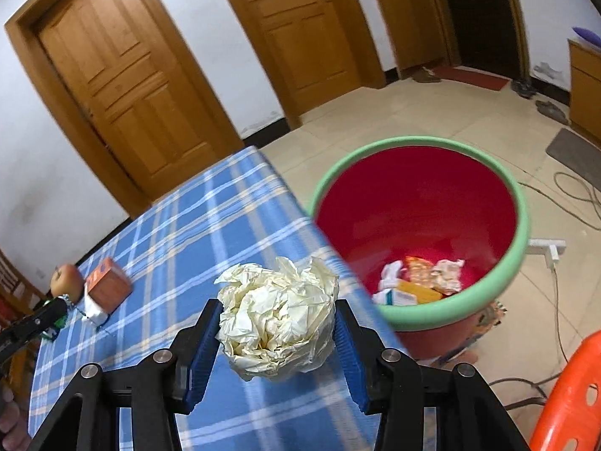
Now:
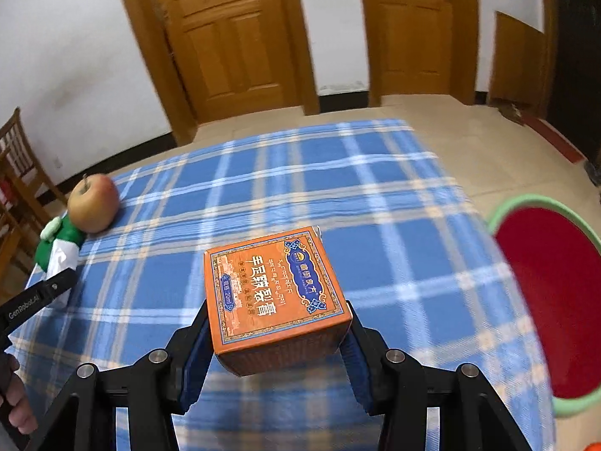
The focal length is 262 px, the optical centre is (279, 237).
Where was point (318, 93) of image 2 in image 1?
[241, 137]
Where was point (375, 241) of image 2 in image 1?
[208, 244]
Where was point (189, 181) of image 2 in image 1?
[120, 251]
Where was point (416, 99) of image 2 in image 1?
[333, 104]
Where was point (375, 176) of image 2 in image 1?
[217, 201]
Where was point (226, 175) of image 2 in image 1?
[138, 239]
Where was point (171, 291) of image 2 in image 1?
[113, 315]
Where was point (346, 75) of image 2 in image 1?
[260, 111]
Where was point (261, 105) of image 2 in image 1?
[198, 165]
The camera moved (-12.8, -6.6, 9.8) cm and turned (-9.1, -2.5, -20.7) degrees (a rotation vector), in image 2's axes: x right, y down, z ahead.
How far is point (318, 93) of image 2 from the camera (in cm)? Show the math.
Match in image 1: (241, 137)
Lens distortion: too large to triangulate
Estimated depth: about 146.2 cm
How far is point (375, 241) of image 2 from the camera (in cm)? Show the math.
Match in image 1: (208, 244)
Lens distortion: small
Without the rotation = (208, 244) rotated by (9.1, 2.5, 20.7) degrees = (228, 179)
Disparity in x = 228 - 375 = -147 px
Pixels from centre = 228 - 279 = -51 px
Depth = (focal length * move right - pixels from centre * move ahead) / disparity = (262 * (-12.8) - (-51) * 9.8) / (-147) = (-3353.6 - (-499.8)) / (-147) = -2853.8 / (-147) = 19.4 cm
